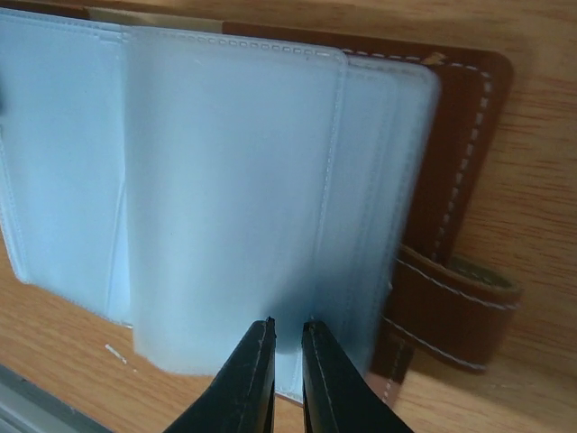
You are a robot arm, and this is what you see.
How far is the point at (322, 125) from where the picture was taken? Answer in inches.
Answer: 3.0 in.
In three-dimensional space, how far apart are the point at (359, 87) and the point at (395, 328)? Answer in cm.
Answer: 5.8 cm.
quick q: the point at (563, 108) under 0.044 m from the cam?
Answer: No.
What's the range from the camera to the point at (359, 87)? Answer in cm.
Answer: 7.1 cm.
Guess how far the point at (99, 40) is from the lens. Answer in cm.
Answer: 9.3 cm.
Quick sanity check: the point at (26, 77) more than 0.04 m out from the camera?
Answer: Yes.
